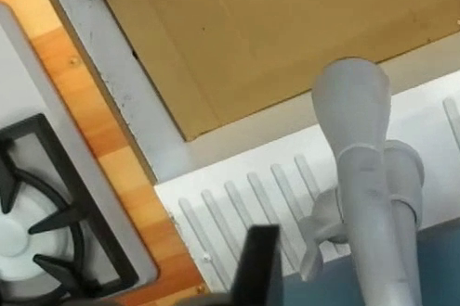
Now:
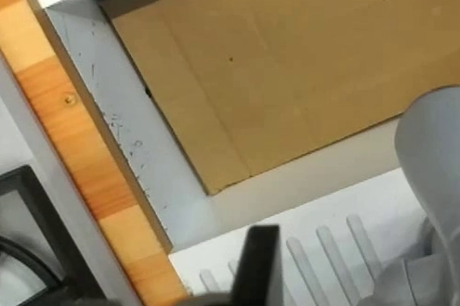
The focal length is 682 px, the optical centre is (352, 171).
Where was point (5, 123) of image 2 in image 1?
[23, 80]
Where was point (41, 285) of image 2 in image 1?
[53, 208]
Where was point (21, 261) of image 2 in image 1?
[38, 189]
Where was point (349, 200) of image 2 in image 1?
[296, 143]
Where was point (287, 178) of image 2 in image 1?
[251, 126]
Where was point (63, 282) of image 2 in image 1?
[71, 205]
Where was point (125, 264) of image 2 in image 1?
[119, 193]
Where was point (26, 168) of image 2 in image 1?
[41, 115]
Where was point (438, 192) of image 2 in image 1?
[328, 127]
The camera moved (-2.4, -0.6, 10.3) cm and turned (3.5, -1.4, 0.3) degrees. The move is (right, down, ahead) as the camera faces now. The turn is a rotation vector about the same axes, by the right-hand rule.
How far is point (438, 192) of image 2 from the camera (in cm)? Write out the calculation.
In image 1: (328, 127)
Lens distortion: small
With the camera's turn undone = (328, 127) rotated by (-3.5, 1.4, -0.3) degrees = (345, 169)
Disparity in x = 345 − 438 = -93 px
Pixels from centre = 345 − 352 = -7 px
Depth = (focal length × move right − pixels from centre × move ahead) ÷ disparity = (682 × (-2.4) − (-7) × 10.3) ÷ (-93) = (-1636.8 − (-72.1)) ÷ (-93) = -1564.7 ÷ (-93) = 16.8 cm
